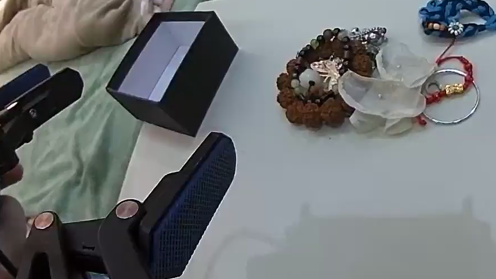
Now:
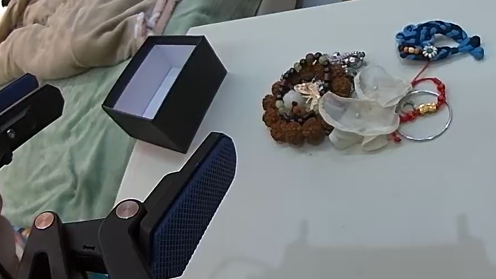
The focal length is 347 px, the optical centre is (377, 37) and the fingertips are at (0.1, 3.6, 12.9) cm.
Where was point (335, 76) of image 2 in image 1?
[355, 53]
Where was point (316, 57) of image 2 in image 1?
[334, 33]
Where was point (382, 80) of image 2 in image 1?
[405, 58]
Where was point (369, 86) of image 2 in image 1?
[392, 65]
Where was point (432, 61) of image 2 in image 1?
[458, 38]
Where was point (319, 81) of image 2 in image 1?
[338, 59]
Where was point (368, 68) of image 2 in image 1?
[390, 46]
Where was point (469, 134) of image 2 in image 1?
out of view
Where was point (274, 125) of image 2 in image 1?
[289, 107]
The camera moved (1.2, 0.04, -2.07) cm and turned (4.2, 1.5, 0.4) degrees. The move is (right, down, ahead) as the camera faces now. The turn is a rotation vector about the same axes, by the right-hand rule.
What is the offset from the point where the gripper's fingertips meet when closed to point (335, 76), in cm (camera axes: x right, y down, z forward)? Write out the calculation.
Same point in image 1: (355, 53)
Lens distortion: small
Corrected for the turn = (355, 53) rotated by (-4.2, -1.5, -0.4) degrees = (346, 79)
Disparity in x = 346 - 335 = 11 px
Pixels from centre = 346 - 377 = -31 px
Depth = (focal length * move right - pixels from centre * move ahead) / disparity = (347 * 1.2 - (-31) * (-2.07)) / 11 = (416.4 - 64.17) / 11 = 352.23 / 11 = 32.0 cm
Right of the camera = (x - centre x) * depth / focal length = (335 - 377) * 32.0 / 347 = -3.9 cm
Down from the camera = (y - centre y) * depth / focal length = (76 - 37) * 32.0 / 347 = 3.6 cm
Offset = (right, down, depth) - fingertips = (-3.9, 3.6, 32.0) - (0.1, 3.6, 12.9) = (-4.0, 0.0, 19.1) cm
Between the fingers? no
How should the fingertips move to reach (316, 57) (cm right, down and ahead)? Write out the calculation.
Same point in image 1: (334, 33)
Lens distortion: small
Corrected for the turn = (334, 33) rotated by (-4.2, -1.5, -0.4) degrees = (325, 59)
Disparity in x = 325 - 316 = 9 px, too small to triangulate
Estimated depth ≈ 33.1 cm
Right of the camera = (x - centre x) * depth / focal length = (316 - 377) * 33.1 / 347 = -5.8 cm
Down from the camera = (y - centre y) * depth / focal length = (57 - 37) * 33.1 / 347 = 1.9 cm
Offset = (right, down, depth) - fingertips = (-5.8, 1.9, 33.1) - (0.1, 3.6, 12.9) = (-5.9, -1.7, 20.2) cm
Between the fingers? no
